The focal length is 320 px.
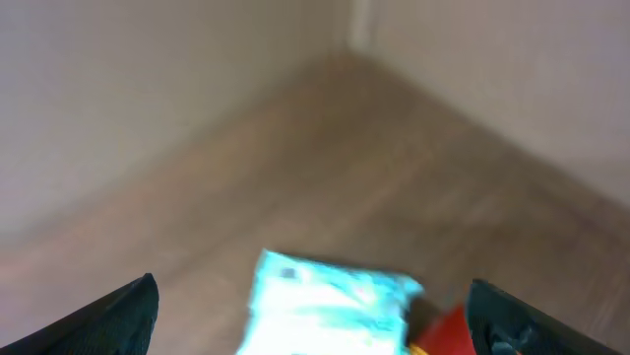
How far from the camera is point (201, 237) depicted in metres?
0.302

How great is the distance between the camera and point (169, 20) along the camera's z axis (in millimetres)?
271

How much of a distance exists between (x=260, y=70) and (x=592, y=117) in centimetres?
33.9

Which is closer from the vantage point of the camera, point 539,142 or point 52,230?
point 52,230

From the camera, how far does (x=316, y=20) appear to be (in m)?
0.392

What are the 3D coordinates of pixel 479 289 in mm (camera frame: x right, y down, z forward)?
(46, 31, 88)

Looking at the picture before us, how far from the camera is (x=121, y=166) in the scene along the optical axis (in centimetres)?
32.6

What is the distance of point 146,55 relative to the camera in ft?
0.906

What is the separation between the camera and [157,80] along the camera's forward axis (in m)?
0.297

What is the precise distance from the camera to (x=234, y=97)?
14.85 inches

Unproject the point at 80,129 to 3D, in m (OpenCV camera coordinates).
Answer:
(-0.203, -0.041, 0.277)

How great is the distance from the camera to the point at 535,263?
0.900ft

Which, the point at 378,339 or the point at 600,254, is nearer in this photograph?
the point at 378,339

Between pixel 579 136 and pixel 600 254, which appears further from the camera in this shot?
pixel 579 136

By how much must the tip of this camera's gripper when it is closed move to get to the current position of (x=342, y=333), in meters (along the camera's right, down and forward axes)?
(0.023, 0.085, 0.149)

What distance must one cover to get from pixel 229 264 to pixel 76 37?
0.214 m

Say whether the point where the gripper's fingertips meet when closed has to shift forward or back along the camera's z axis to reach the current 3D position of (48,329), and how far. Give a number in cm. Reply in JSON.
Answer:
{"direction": "back", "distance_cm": 3.3}

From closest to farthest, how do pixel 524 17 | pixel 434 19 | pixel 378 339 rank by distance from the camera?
pixel 378 339 → pixel 524 17 → pixel 434 19

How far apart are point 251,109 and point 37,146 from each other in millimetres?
212

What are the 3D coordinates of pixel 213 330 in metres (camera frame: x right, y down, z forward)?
(-0.079, 0.123, 0.254)

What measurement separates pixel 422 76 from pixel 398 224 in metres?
0.213

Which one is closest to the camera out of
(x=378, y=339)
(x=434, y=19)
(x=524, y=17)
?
(x=378, y=339)

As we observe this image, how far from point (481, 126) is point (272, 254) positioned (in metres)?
0.277

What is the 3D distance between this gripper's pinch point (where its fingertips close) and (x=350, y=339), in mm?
173

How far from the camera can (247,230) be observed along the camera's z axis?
30.4cm

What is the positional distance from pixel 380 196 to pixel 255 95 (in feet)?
0.657

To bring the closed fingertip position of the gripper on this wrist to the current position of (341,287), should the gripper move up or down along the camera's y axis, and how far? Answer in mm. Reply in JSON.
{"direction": "down", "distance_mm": 56}
